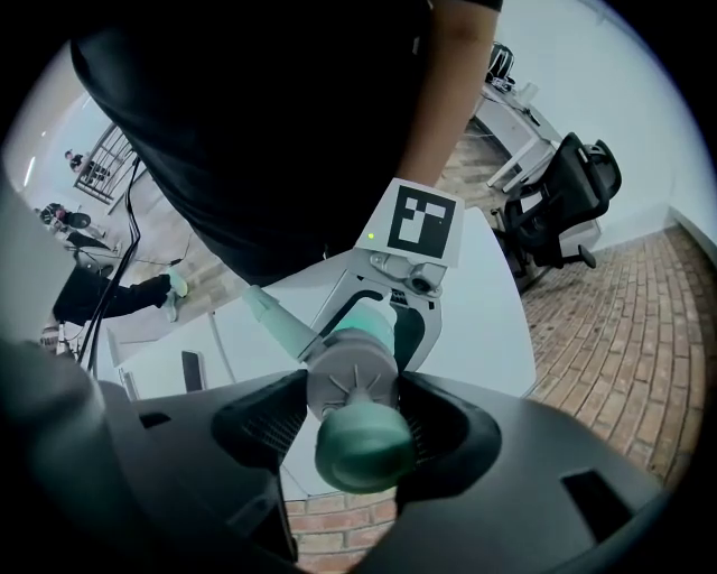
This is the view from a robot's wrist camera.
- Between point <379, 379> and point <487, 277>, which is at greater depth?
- point <487, 277>
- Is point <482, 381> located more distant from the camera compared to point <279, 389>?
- yes
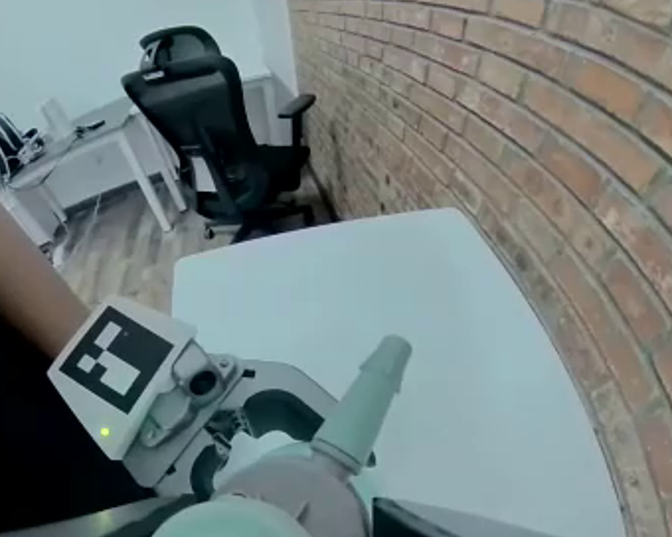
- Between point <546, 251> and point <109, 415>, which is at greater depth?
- point <546, 251>
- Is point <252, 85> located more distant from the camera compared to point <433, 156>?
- yes
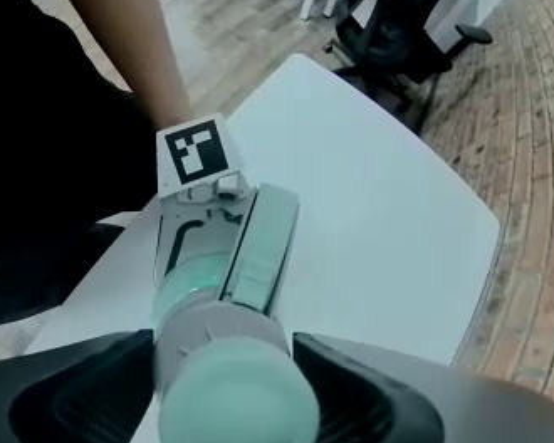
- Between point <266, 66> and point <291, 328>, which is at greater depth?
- point <266, 66>
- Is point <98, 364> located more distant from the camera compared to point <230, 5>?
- no
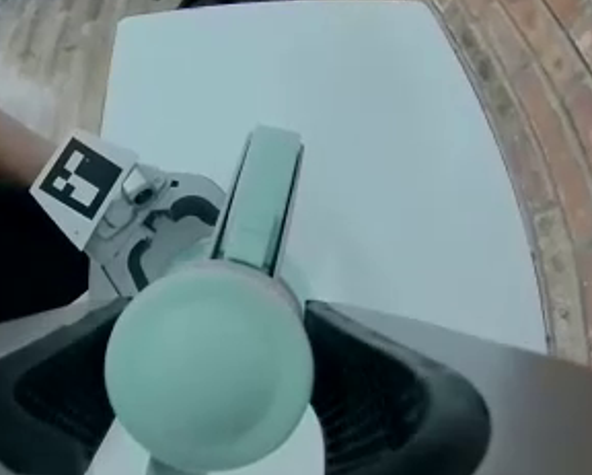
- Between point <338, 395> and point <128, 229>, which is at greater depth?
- point <128, 229>
